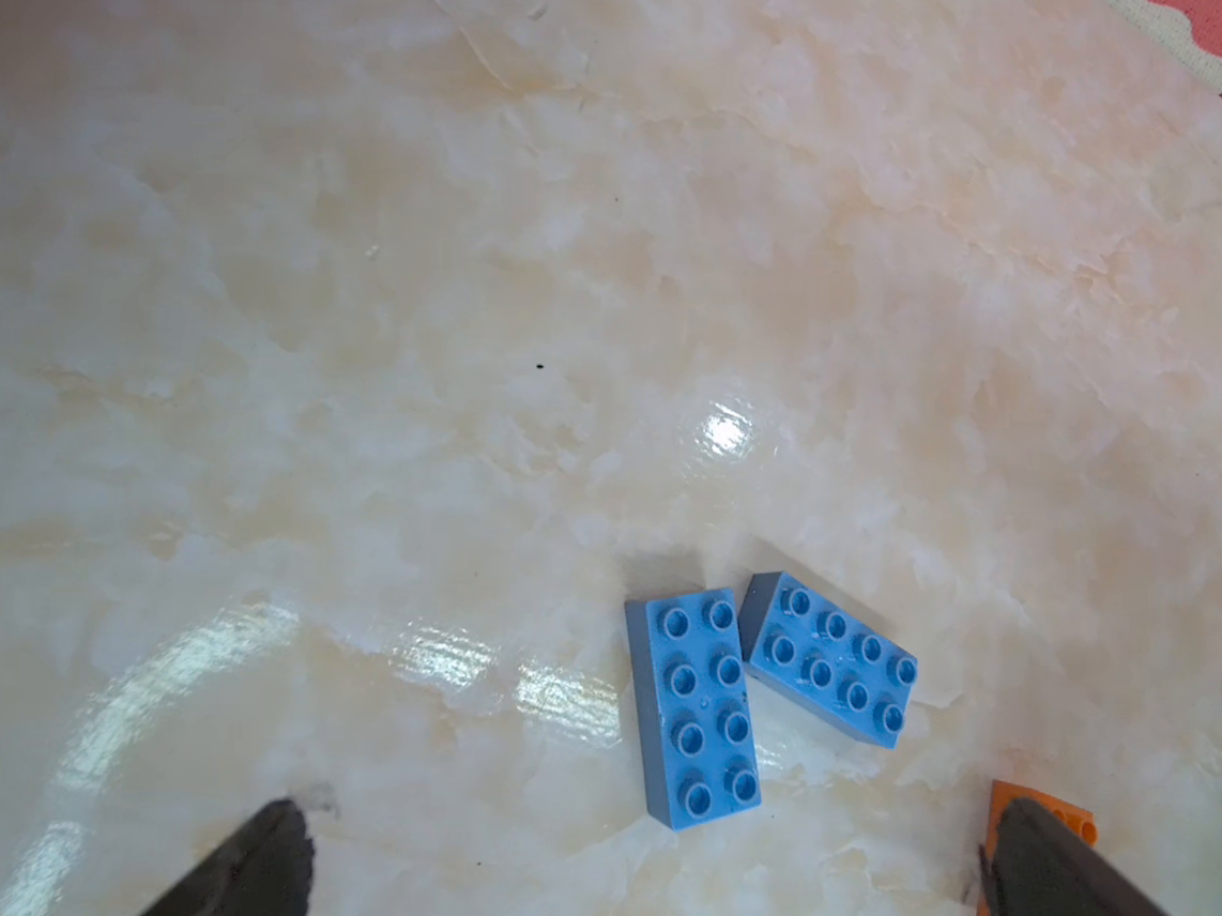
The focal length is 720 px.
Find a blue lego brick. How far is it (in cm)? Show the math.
Position in the image: (702, 783)
Edges: (638, 717), (747, 703)
Size in pixels = √((747 − 638)² + (717 − 703)²) = 110 px
Real size ≈ 3.5 cm
Depth = focal length × real size / size in pixels = 720 × 3.5 / 110 = 22.9 cm
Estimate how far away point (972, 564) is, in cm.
30.3
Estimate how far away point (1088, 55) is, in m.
0.420
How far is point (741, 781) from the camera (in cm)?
22.5
